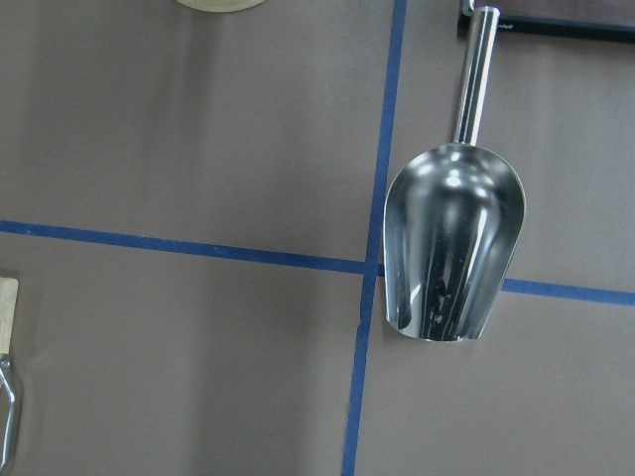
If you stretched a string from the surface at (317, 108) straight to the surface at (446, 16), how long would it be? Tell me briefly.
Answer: Close to 12.9 cm.
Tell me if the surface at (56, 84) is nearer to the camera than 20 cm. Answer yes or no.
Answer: No
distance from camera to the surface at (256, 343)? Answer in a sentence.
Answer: The depth is 36.7 cm.
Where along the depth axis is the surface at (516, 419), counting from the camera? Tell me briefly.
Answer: Around 34.8 cm.
